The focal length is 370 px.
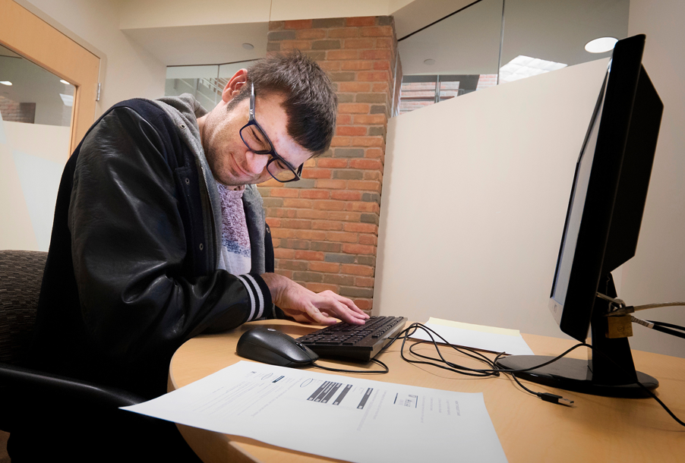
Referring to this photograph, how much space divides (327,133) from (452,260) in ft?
5.50

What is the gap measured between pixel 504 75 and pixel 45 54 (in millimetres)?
3346

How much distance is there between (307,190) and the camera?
287 centimetres

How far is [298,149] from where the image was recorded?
3.47 ft

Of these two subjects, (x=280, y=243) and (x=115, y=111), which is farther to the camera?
(x=280, y=243)

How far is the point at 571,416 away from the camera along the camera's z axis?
1.56 feet

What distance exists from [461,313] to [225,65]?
333 centimetres

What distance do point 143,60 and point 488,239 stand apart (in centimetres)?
373

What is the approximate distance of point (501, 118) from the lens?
2.41 metres

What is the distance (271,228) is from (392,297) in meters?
1.06

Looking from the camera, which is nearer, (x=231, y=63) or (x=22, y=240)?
(x=22, y=240)

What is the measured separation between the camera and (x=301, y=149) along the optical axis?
3.51 feet

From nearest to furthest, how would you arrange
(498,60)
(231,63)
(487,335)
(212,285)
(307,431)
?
(307,431), (212,285), (487,335), (498,60), (231,63)

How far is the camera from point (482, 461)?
0.32 m

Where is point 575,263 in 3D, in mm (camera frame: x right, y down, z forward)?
(303, 42, 482)

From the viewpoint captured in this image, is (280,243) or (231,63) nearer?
(280,243)

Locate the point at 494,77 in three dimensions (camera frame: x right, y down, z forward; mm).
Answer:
(1048, -1069, 2559)

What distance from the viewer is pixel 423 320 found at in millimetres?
2479

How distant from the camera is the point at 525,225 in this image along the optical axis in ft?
7.44

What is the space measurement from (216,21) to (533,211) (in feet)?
9.84

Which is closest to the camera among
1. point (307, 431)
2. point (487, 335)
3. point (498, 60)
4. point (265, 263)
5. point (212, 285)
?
point (307, 431)

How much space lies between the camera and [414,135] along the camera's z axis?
2.78 meters

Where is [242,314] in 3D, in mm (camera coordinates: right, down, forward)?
(-218, 181, 806)
